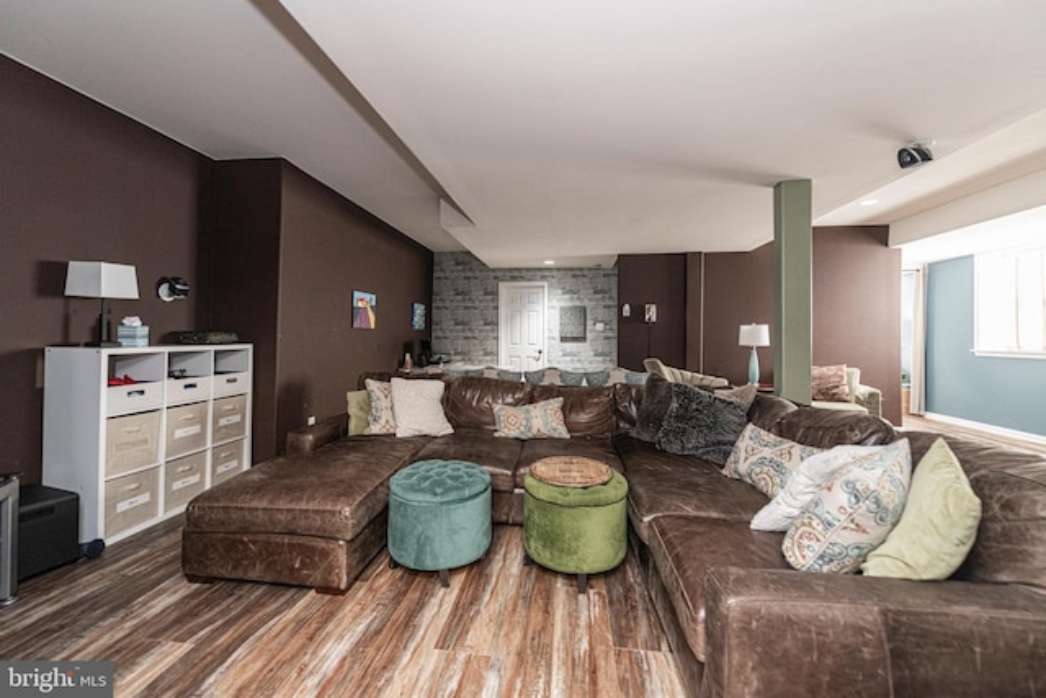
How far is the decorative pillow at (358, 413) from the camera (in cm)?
328.1
